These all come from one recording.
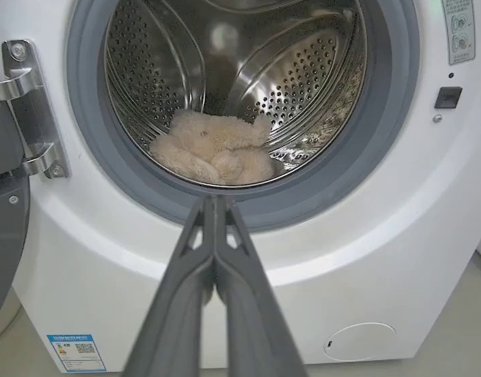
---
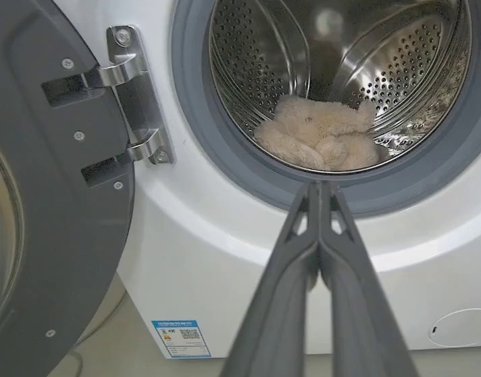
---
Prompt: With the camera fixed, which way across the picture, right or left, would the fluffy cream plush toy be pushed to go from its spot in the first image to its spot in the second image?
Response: Right

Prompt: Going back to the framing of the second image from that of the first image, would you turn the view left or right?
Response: Left

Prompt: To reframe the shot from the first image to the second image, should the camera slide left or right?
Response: Left

